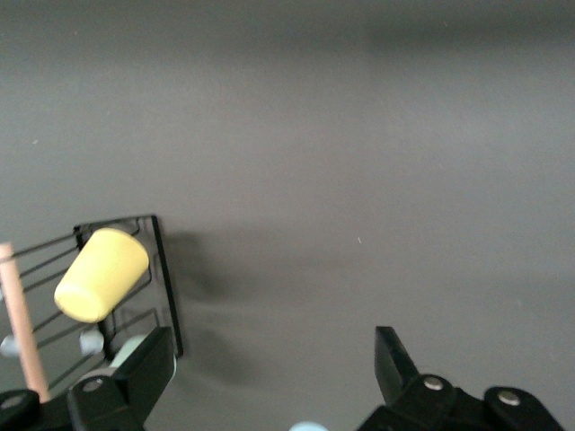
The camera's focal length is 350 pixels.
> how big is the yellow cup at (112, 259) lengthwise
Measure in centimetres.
approximately 10.9 centimetres
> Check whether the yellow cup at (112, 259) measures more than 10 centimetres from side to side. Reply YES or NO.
NO
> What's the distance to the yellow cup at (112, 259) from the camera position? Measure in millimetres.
approximately 399 millimetres
